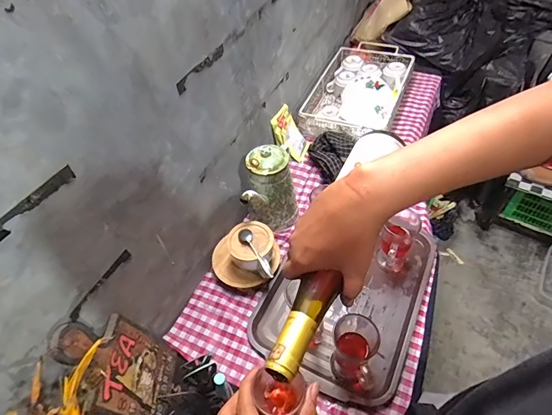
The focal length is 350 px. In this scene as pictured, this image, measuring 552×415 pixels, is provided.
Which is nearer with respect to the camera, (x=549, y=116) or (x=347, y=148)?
(x=549, y=116)

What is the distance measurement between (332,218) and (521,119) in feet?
0.596

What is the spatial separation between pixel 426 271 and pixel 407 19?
2.995ft

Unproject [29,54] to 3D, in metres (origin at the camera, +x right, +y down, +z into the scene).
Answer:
(-0.249, -0.155, 0.359)

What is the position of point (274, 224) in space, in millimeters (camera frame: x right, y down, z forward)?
(-3, 44, 889)

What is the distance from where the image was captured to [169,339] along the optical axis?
0.744 m

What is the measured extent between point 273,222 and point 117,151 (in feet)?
1.514

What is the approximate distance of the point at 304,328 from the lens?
12.88 inches

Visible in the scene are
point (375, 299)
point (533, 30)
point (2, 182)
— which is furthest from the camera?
point (533, 30)

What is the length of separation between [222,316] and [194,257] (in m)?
0.142

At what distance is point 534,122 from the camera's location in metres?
0.303

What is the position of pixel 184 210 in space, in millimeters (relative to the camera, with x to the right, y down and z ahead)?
(-177, 6, 689)

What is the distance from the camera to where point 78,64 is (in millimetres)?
411

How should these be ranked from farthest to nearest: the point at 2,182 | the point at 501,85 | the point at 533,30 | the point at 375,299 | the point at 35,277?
the point at 533,30 > the point at 501,85 > the point at 375,299 > the point at 35,277 > the point at 2,182

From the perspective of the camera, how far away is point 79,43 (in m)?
0.406

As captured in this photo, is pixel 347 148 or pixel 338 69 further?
pixel 338 69

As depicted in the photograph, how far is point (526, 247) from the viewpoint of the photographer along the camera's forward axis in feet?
5.602

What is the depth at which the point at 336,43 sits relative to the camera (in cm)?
127.7

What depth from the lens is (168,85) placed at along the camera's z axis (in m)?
0.556

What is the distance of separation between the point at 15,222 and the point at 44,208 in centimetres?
3.4

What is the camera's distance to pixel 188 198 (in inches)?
27.21

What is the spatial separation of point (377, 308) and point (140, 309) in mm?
479

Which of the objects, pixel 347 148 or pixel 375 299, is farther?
pixel 347 148
